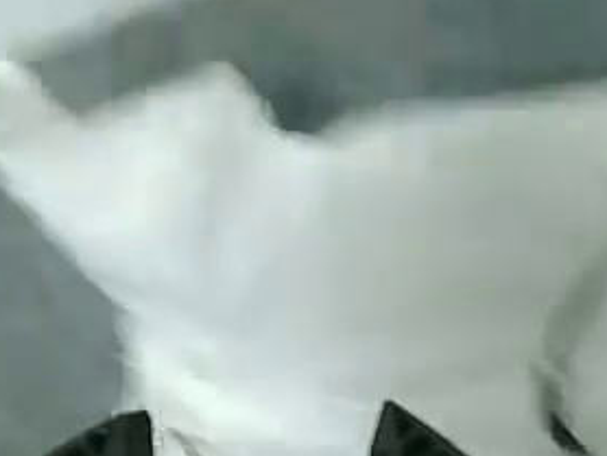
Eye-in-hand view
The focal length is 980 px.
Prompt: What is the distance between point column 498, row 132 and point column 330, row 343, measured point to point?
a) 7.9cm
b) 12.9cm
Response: a

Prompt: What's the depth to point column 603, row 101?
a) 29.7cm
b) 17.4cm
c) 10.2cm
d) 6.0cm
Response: a

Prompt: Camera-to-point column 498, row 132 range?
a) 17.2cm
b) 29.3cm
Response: b

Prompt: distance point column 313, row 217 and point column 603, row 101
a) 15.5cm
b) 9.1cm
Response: b

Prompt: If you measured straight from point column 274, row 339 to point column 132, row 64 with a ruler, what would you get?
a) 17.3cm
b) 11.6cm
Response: b

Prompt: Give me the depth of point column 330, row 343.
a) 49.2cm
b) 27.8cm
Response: b

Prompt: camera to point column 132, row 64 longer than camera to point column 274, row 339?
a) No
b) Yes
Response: b

